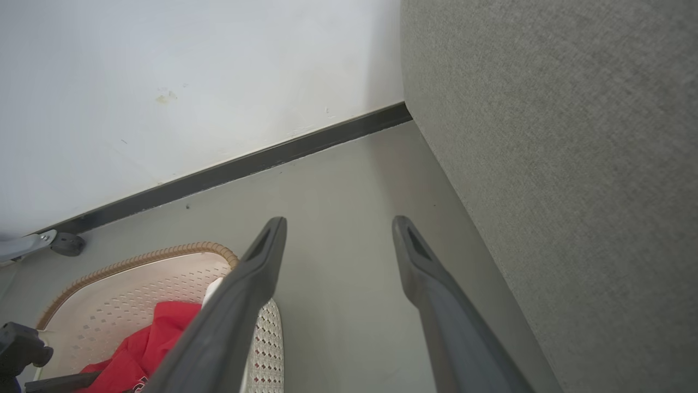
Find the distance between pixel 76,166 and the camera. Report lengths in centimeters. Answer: 49.6 cm
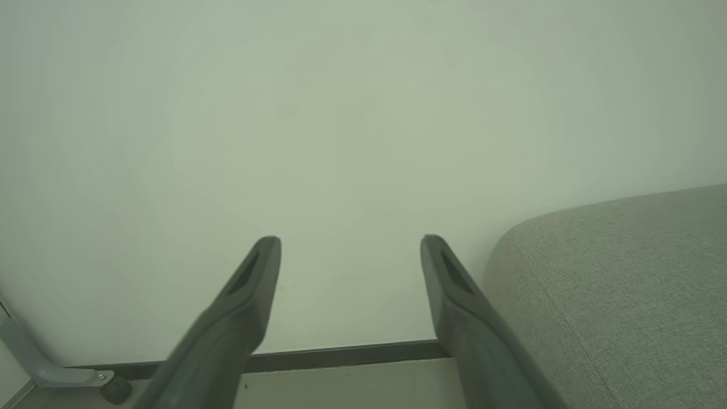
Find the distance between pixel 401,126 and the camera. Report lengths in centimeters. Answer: 52.4 cm
